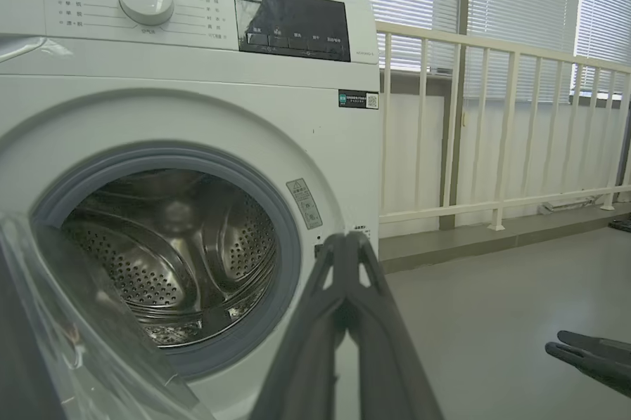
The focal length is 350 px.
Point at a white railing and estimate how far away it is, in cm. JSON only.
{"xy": [596, 166], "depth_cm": 178.1}
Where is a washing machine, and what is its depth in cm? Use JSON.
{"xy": [164, 83], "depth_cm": 37.8}
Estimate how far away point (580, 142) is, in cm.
170.8
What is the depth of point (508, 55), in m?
1.435
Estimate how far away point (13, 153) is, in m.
0.334
